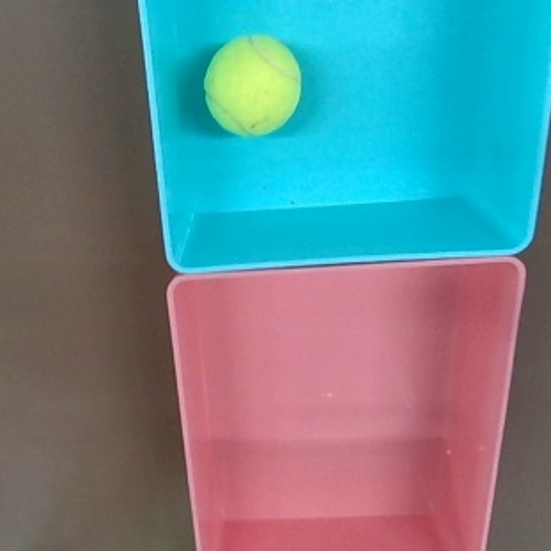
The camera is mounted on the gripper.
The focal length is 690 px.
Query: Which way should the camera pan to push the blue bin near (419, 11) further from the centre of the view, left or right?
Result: Left
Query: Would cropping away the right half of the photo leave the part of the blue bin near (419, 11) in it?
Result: No
